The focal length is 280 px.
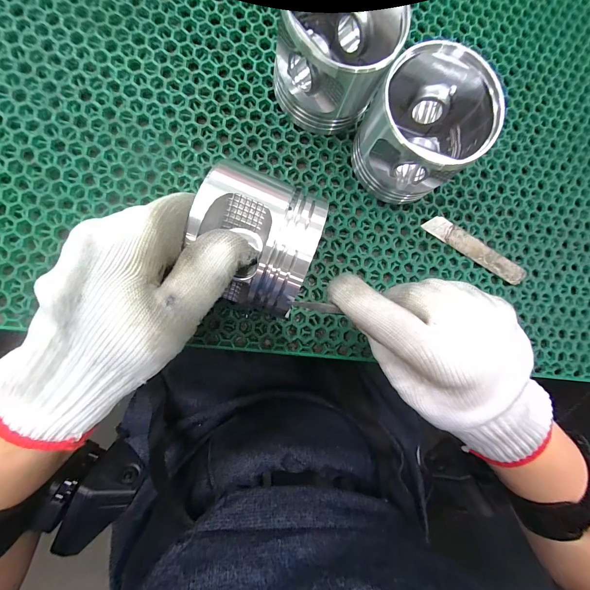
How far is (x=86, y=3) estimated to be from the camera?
256 millimetres

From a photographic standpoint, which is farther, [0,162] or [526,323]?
[526,323]

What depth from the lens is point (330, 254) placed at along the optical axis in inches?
8.95

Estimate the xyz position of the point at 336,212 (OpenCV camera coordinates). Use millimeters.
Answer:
(34, -69, 229)

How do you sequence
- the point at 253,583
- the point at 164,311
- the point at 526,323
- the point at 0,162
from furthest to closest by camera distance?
1. the point at 526,323
2. the point at 0,162
3. the point at 253,583
4. the point at 164,311

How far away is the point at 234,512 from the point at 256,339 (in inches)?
5.42

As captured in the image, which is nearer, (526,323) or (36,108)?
(36,108)

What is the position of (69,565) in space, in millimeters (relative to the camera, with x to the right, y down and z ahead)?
(-269, 323, 330)

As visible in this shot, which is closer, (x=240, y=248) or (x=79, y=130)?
(x=240, y=248)

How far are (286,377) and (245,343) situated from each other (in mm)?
205

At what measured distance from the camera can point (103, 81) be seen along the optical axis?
0.676 ft

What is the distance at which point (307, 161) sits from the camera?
0.745 feet

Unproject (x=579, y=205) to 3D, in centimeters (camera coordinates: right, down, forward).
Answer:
(26.9, -8.4, 26.1)

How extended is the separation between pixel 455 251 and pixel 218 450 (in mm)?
303

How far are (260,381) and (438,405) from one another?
0.932ft

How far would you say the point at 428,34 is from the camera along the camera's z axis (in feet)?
0.813

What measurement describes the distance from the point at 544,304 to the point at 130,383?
329 millimetres

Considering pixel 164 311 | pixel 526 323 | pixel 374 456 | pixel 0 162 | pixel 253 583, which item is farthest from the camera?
pixel 374 456

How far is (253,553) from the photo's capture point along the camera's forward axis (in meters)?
0.169

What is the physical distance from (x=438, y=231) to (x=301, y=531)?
0.828 ft

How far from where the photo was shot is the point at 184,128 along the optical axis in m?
0.213

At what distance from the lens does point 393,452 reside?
302mm

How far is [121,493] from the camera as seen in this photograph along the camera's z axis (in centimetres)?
15.9
